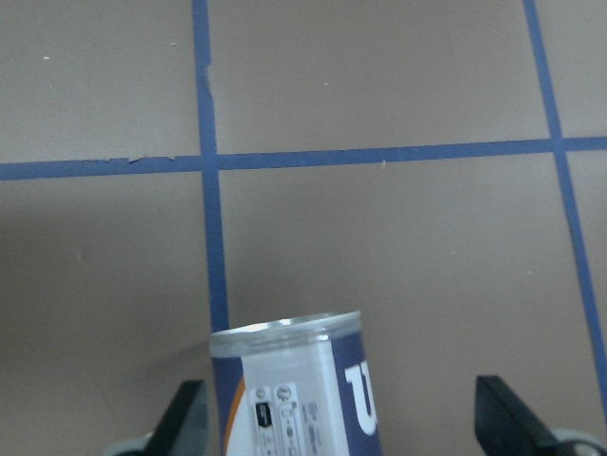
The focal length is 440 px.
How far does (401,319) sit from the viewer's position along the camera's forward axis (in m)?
0.266

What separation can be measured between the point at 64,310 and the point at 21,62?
147mm

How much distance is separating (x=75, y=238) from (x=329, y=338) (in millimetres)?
154

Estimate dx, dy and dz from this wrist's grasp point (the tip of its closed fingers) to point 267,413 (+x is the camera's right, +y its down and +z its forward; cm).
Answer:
(-2.8, 1.9, 2.5)

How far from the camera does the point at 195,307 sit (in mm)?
248

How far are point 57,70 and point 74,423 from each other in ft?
0.651

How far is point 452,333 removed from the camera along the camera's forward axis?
0.270 meters

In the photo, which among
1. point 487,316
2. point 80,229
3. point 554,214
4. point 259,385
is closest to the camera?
point 259,385

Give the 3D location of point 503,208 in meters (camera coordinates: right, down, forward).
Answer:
(0.131, -0.014, 0.291)

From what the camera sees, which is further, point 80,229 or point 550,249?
point 550,249

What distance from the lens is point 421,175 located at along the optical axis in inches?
11.23

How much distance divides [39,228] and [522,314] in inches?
11.50

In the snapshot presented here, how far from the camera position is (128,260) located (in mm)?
246

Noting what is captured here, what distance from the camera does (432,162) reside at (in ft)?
0.945

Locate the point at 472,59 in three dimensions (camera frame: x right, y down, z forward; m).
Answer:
(0.117, -0.119, 0.307)

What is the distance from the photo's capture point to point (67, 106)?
0.256 meters

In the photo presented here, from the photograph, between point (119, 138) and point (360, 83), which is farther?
point (360, 83)

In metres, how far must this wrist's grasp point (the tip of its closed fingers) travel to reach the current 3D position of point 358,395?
0.035

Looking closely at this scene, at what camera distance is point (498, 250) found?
0.935 feet

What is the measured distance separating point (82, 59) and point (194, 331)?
174 millimetres

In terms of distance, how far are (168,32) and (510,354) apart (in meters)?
0.293

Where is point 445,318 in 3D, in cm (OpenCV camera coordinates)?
(8.7, 5.5, 27.1)

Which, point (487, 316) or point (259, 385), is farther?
point (487, 316)

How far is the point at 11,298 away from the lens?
23.3 cm

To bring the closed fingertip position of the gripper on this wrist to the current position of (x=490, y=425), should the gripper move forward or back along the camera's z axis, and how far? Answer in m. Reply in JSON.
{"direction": "back", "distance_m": 0.027}

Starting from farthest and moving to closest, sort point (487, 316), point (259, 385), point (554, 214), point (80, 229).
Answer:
point (554, 214)
point (487, 316)
point (80, 229)
point (259, 385)

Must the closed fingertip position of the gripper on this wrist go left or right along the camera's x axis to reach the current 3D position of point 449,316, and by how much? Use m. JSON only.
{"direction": "right", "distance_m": 0.077}
